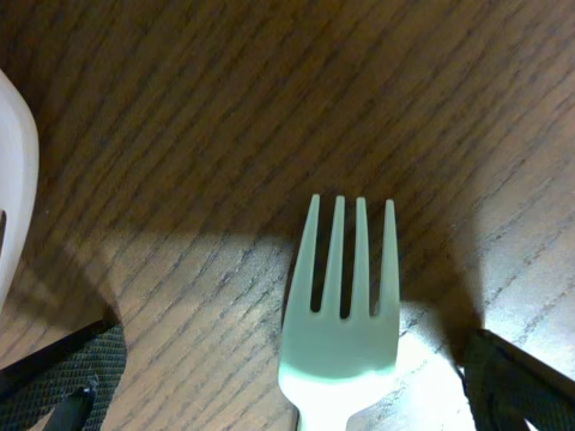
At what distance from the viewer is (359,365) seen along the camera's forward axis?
3.30 inches

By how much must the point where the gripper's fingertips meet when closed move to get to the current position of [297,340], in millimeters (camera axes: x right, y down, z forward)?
(2, -7, -10)

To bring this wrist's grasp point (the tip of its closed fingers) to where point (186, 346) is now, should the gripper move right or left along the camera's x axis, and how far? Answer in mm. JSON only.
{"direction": "left", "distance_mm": 25}

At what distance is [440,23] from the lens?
68 millimetres

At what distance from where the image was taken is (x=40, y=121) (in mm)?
77

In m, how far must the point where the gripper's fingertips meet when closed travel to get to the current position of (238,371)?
0.014

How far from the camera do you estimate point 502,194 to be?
3.11 inches

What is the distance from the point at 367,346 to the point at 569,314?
1.93 inches

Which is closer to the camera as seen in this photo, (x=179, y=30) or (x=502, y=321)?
(x=179, y=30)

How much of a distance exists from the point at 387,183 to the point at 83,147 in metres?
0.062

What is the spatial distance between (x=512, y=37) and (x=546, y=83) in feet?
0.036

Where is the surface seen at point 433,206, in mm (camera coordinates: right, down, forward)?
(30, -2, 81)

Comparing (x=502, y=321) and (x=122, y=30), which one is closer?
(x=122, y=30)

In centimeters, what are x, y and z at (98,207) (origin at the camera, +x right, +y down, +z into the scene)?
(-4.0, -0.2, 8.3)

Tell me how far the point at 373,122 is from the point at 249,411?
0.265 feet

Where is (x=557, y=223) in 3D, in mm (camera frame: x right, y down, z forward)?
(57, 2, 81)

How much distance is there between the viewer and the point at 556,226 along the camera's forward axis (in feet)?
0.267

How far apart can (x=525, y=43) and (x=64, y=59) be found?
8.4cm

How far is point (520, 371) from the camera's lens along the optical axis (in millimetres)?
72

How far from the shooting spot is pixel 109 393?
0.091 meters

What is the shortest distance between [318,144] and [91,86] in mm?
45

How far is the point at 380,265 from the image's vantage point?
0.086 metres

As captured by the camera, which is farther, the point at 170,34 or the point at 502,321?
the point at 502,321

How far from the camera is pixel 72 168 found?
8.0 cm

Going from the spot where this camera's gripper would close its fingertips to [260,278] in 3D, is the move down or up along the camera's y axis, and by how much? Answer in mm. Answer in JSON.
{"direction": "up", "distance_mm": 20}
